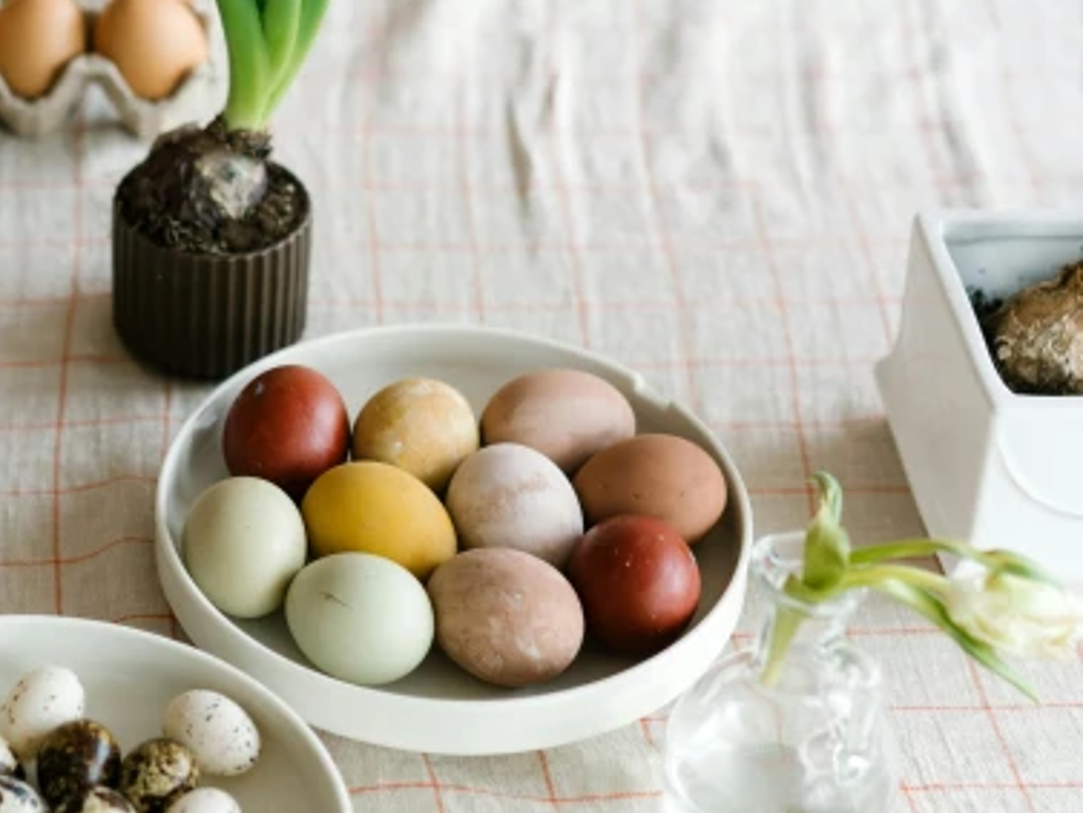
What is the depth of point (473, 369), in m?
1.038
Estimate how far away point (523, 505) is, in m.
1.083
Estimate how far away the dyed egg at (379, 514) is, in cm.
106.8
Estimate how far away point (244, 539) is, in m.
1.057
